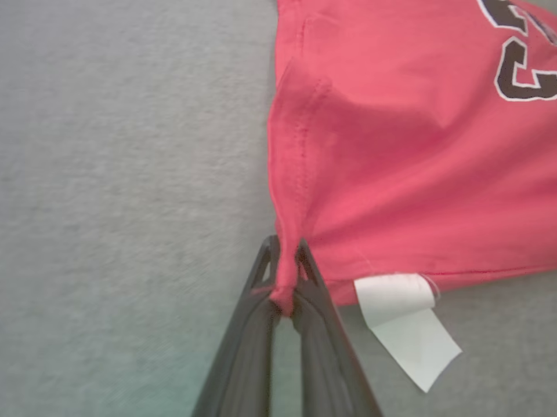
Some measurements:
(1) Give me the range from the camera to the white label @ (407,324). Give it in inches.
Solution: The camera is 5.0 in from the white label @ (407,324).
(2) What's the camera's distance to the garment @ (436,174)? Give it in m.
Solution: That's 0.139 m.
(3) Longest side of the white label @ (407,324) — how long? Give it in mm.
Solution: 52 mm or so.
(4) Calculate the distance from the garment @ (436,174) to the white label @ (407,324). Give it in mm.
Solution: 73 mm
